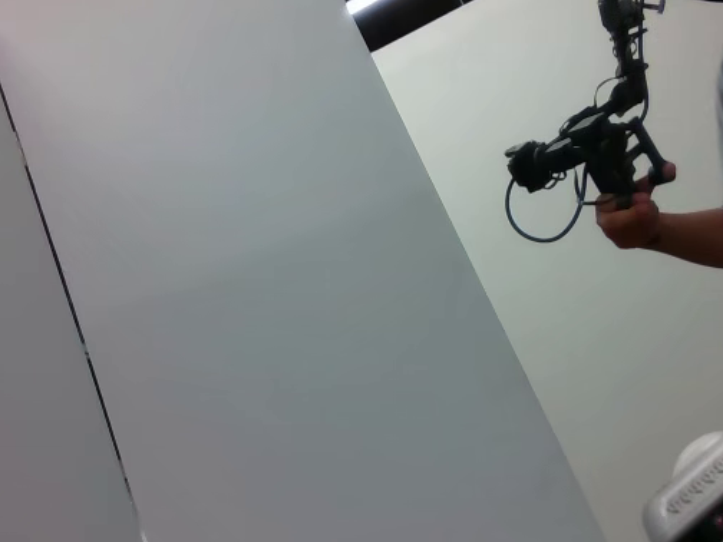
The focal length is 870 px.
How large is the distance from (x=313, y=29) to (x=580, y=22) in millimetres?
2151

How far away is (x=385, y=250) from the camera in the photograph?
35.98 inches

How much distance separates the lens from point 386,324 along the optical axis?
0.901 metres

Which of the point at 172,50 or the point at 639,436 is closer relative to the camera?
the point at 172,50

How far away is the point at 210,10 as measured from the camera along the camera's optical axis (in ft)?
3.289

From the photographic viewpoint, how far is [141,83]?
1007 millimetres

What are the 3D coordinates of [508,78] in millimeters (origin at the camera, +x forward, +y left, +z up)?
(2925, -488, 643)

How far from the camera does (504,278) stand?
2.753 m

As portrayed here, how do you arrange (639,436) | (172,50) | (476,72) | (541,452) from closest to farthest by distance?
(541,452)
(172,50)
(639,436)
(476,72)

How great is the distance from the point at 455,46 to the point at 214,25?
214.6cm

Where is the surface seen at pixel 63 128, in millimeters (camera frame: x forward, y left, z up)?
(1019, 351, 169)

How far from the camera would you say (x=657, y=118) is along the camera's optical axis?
268.1cm

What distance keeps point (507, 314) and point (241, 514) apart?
75.32 inches

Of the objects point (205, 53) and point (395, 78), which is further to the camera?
point (395, 78)

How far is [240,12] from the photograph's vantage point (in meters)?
0.994

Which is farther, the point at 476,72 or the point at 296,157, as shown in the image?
the point at 476,72

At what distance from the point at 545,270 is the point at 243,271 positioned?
1.901 m

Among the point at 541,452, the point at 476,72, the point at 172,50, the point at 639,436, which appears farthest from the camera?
the point at 476,72

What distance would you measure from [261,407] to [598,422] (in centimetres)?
183.2

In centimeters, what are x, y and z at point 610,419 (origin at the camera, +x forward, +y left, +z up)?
(253.7, -70.5, -42.2)

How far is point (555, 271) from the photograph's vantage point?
2703 millimetres

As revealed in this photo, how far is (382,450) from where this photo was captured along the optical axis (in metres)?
0.879

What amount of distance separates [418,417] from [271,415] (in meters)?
0.153
